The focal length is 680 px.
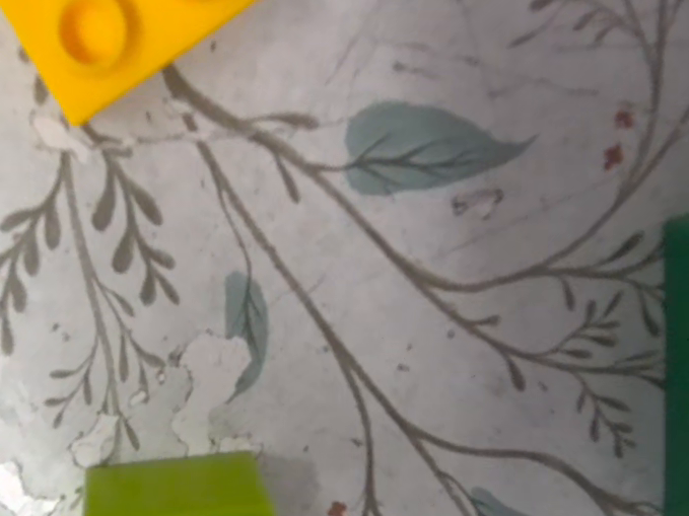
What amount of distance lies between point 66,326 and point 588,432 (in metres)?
0.104

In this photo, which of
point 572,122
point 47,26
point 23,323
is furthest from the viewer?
point 572,122

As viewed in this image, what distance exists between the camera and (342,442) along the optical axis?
0.430 ft

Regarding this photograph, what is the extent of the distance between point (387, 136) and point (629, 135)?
4.3 centimetres

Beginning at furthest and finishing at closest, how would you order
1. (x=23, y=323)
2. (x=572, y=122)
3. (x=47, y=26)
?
(x=572, y=122) > (x=23, y=323) > (x=47, y=26)

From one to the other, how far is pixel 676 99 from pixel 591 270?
2.9 centimetres

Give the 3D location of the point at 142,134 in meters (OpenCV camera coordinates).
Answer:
(-0.033, -0.019, 0.109)

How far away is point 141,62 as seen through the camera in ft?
0.297

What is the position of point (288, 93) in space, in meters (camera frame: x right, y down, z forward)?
(-0.010, -0.024, 0.116)

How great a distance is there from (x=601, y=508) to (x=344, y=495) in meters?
0.056

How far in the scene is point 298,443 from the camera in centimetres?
12.8

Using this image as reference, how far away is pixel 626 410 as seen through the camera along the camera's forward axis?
149 mm

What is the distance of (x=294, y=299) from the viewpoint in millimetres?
123

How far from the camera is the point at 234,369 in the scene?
12.1 centimetres

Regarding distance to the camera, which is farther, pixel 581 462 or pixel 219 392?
pixel 581 462

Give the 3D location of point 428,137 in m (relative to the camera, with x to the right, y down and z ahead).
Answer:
(0.012, -0.018, 0.125)

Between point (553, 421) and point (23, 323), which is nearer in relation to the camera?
point (23, 323)

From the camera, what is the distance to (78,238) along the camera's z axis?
10.8 centimetres

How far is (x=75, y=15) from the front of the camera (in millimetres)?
86

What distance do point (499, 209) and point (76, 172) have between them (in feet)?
0.241

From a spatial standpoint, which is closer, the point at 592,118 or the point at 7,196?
the point at 7,196

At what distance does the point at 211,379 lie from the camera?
12.0cm

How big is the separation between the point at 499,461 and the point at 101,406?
0.080 meters
